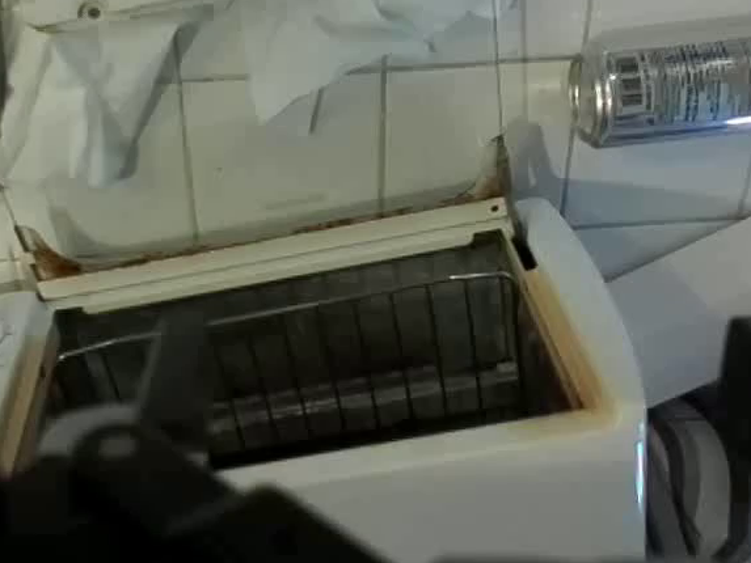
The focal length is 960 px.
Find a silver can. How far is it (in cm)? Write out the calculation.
Pixel: (657, 92)
Endpoints: (732, 38), (743, 129)
Span in pixels = √((743 - 732)² + (129 - 38)²) = 92 px
True span ≈ 4.7 cm
Depth = focal length · true span / span in pixels = 960 · 4.7 / 92 = 49.0 cm
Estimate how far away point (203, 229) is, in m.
0.58
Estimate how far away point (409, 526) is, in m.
0.43
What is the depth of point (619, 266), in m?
0.61
